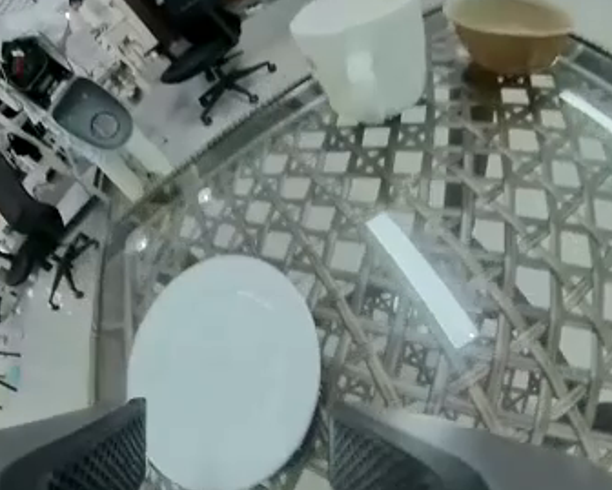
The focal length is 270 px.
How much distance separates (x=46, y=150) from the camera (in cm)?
155.7

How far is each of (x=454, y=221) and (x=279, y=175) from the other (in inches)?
6.15

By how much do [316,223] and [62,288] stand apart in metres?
2.575

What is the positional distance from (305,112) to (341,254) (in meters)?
0.182

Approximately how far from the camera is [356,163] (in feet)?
0.779

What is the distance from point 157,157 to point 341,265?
1894 mm

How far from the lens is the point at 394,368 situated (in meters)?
0.153

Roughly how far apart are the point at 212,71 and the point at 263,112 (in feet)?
6.187

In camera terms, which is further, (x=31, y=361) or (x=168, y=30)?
(x=168, y=30)

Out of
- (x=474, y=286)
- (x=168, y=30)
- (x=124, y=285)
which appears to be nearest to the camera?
(x=474, y=286)

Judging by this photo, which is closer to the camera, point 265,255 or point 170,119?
point 265,255

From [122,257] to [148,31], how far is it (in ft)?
14.772

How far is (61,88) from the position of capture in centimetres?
96.7

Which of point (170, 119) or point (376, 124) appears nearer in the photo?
point (376, 124)

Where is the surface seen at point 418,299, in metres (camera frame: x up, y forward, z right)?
(-0.032, 0.168, 0.069)

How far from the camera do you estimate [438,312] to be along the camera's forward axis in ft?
0.524

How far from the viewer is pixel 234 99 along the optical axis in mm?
1910

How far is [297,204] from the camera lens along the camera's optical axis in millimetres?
240

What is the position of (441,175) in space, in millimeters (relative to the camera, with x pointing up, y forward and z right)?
(51, 202, 100)

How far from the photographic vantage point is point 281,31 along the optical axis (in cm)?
227.1

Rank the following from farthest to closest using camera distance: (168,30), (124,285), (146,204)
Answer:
1. (168,30)
2. (146,204)
3. (124,285)

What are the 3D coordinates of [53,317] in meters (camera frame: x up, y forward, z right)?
(-0.590, 1.645, -2.076)

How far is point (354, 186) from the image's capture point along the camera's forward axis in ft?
0.743
